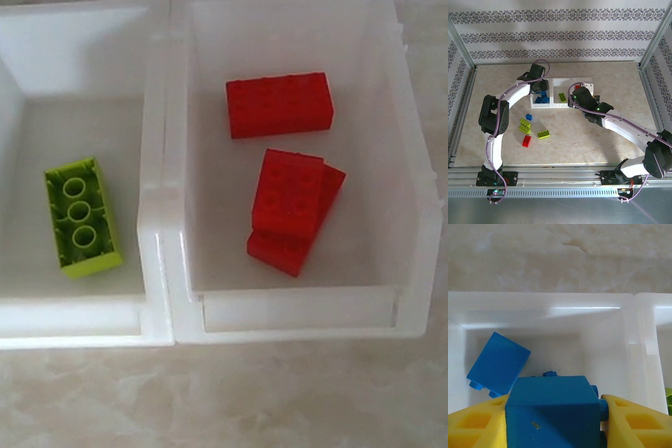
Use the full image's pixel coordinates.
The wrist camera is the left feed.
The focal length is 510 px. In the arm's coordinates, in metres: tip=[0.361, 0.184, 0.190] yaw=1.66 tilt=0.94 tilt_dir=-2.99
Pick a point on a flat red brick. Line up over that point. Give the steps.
Flat red brick: pixel (279, 105)
Spot straight below the gripper: (261, 434)
Gap right in the picture: about 0.018 m
Gap up in the picture: about 0.182 m
Picture right, in the arm's axes = (cos(yaw), sin(yaw)) = (cos(1.66), sin(1.66)) = (-0.089, 0.996)
Picture up, in the arm's axes = (-sin(yaw), cos(yaw)) = (-0.996, -0.089)
Move = gap right * picture right + gap up * picture up = 0.018 * (-0.089, 0.996) + 0.182 * (-0.996, -0.089) = (-0.183, 0.002) m
Goal = tip + move = (0.361, 0.184) + (-0.183, 0.002) = (0.178, 0.186) m
Length of the move = sqrt((-0.183)^2 + 0.002^2) = 0.183 m
Lined up before the move (within 0.02 m)? 0.183 >= 0.02, so no
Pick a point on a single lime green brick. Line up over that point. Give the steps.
Single lime green brick: pixel (83, 217)
Spot straight below the gripper: (261, 434)
Gap right in the picture: about -0.099 m
Gap up in the picture: about 0.114 m
Picture right, in the arm's axes = (cos(yaw), sin(yaw)) = (cos(1.66), sin(1.66)) = (-0.089, 0.996)
Picture up, in the arm's axes = (-sin(yaw), cos(yaw)) = (-0.996, -0.089)
Move = gap right * picture right + gap up * picture up = -0.099 * (-0.089, 0.996) + 0.114 * (-0.996, -0.089) = (-0.105, -0.109) m
Goal = tip + move = (0.361, 0.184) + (-0.105, -0.109) = (0.256, 0.075) m
Length of the move = sqrt((-0.105)^2 + (-0.109)^2) = 0.151 m
Lined up before the move (within 0.02 m)? 0.151 >= 0.02, so no
